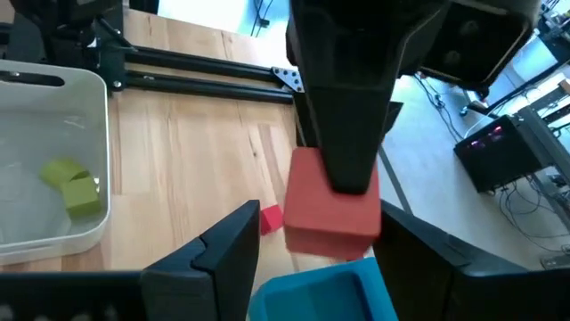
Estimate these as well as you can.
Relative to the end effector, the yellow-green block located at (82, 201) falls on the left.
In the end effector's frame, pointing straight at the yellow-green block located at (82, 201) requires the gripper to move down.
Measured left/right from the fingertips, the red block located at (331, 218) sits 0.1in to the right.
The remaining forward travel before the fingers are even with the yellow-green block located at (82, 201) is 6.9in.
